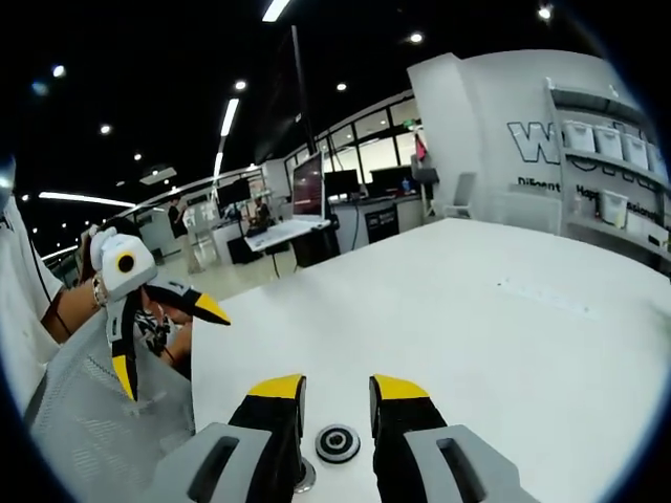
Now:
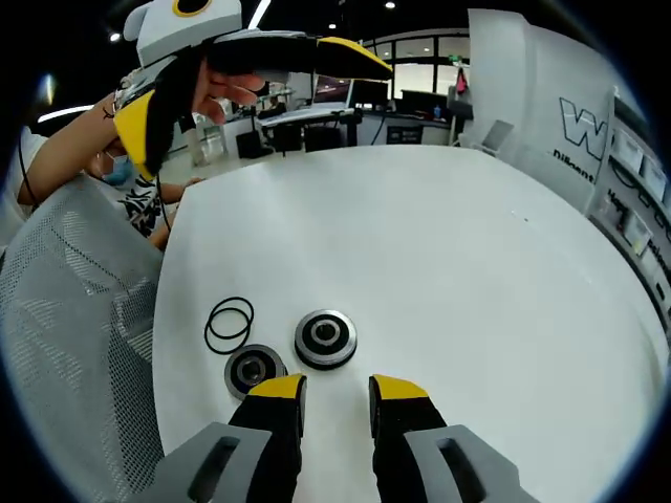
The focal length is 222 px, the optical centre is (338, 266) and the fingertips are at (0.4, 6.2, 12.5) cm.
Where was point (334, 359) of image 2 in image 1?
[344, 455]
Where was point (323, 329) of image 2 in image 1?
[334, 439]
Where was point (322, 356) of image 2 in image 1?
[335, 455]
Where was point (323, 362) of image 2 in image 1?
[336, 458]
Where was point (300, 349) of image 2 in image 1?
[320, 453]
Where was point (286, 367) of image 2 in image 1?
[311, 465]
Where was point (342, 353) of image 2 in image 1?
[349, 451]
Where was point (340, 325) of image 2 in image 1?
[346, 434]
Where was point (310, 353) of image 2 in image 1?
[327, 454]
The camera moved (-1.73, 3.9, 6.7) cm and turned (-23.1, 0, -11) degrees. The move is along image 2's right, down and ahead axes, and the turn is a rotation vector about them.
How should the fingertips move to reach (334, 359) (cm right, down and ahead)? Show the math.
In image 1: (344, 455)
Lens distortion: too large to triangulate
Depth ≈ 13.2 cm
Right of the camera ≈ -0.3 cm
Down from the camera ≈ 5.9 cm
Offset = (right, down, depth) − fingertips = (-0.3, 5.9, 13.2) − (0.4, 6.2, 12.5) = (-0.7, -0.3, 0.7) cm
Between the fingers? maybe
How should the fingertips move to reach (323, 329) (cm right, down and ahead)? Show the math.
In image 1: (334, 439)
Lens distortion: too large to triangulate
Depth ≈ 14.6 cm
Right of the camera = (x − centre x) × depth ÷ focal length = (323 − 338) × 14.6 ÷ 222 = -1.0 cm
Down from the camera = (y − centre y) × depth ÷ focal length = (329 − 266) × 14.6 ÷ 222 = 4.1 cm
Offset = (right, down, depth) − fingertips = (-1.0, 4.1, 14.6) − (0.4, 6.2, 12.5) = (-1.4, -2.1, 2.1) cm
Between the fingers? no
